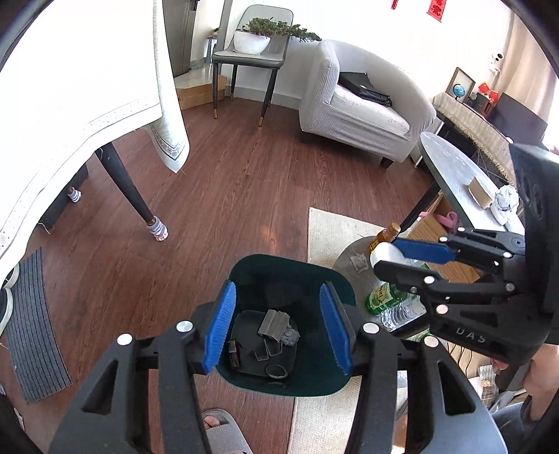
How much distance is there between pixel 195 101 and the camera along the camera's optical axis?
1.236 m

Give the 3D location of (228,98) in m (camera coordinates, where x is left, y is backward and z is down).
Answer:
(0.386, -1.427, -1.047)

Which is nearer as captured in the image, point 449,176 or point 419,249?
point 419,249

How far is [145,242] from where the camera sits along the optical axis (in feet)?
2.021

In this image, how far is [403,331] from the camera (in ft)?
1.011

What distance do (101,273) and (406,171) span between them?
5.919 ft

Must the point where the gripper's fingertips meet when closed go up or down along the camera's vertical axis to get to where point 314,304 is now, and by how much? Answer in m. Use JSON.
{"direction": "down", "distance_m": 0.135}

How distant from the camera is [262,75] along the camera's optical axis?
51.67 inches

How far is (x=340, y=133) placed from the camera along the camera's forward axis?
1022 millimetres

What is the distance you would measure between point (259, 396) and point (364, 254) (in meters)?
0.501

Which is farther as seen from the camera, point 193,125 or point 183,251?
point 193,125

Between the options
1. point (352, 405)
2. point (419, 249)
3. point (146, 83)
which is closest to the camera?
point (419, 249)

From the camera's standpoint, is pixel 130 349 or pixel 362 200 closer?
pixel 130 349

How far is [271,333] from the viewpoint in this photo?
0.508m

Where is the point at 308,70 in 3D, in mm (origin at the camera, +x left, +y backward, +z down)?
(-224, -1219, -1165)

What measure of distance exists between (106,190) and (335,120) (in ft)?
3.746

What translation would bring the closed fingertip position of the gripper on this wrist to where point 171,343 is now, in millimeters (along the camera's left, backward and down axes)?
(39, 66, 6)

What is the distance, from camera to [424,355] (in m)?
0.054

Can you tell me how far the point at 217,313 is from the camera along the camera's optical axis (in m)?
0.088

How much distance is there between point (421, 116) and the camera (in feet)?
2.798

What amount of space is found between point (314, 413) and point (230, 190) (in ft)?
2.692

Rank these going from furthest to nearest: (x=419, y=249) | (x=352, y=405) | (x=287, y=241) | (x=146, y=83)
(x=287, y=241) → (x=352, y=405) → (x=146, y=83) → (x=419, y=249)

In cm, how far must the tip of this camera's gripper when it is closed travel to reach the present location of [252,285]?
32.3

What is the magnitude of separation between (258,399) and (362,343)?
53.5 centimetres

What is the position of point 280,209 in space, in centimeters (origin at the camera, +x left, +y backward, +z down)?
(-1.2, -82.1, -8.4)

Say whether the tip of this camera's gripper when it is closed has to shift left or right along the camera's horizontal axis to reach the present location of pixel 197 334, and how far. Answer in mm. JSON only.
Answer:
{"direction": "left", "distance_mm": 32}

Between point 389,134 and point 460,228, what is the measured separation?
3.514ft
